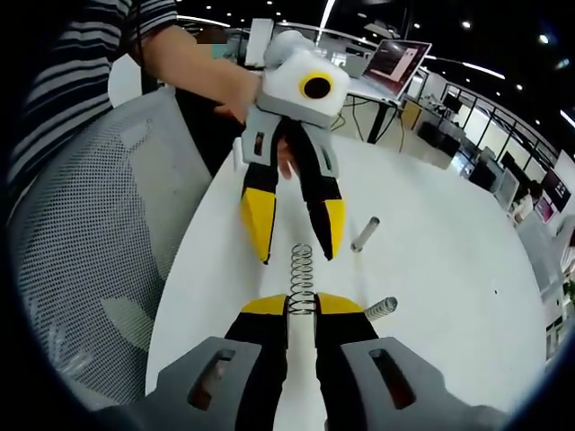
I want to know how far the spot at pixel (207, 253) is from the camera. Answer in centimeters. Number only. 20.3
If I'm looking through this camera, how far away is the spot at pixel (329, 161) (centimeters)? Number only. 16.8
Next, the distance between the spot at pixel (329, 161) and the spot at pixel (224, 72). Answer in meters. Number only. 0.186
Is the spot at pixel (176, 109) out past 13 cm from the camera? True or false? True
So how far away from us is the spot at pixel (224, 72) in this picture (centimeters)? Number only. 18.7
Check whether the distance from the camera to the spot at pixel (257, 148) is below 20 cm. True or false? True
